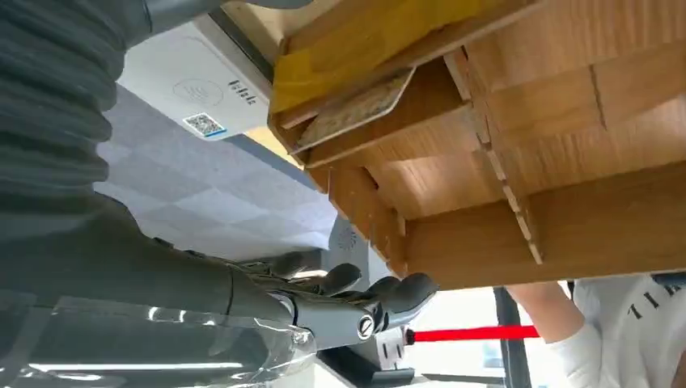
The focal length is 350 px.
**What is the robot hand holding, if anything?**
Nothing that can be seen

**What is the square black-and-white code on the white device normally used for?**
It is scanned with a phone or reader to open a link or get information.

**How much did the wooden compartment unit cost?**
I can't tell its price from the photo.

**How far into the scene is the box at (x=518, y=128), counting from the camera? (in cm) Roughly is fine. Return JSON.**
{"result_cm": 20}

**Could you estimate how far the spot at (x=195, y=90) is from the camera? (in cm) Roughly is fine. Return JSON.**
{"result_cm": 23}

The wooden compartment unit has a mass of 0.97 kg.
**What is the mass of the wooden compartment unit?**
0.97 kg

